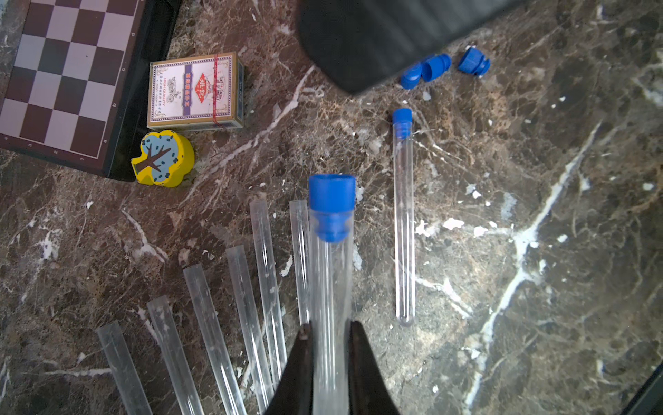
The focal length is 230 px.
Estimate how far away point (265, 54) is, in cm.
22.4
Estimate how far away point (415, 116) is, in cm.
19.9
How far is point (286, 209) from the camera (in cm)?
21.0
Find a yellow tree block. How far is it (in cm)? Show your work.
Location: (164, 162)
Opposite edges: (140, 148), (187, 173)
Apparent size = sqrt((187 - 140)^2 + (173 - 148)^2) = 53 px
True size ≈ 4.8 cm
Depth = focal length * true size / apparent size = 230 * 4.8 / 53 = 20.8 cm
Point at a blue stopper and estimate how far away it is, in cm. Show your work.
Location: (475, 65)
Opposite edges: (463, 56), (487, 70)
Apparent size = sqrt((487 - 463)^2 + (70 - 56)^2) = 28 px
True size ≈ 2.2 cm
Depth = focal length * true size / apparent size = 230 * 2.2 / 28 = 18.1 cm
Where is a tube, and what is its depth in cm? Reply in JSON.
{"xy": [194, 274], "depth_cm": 21.3}
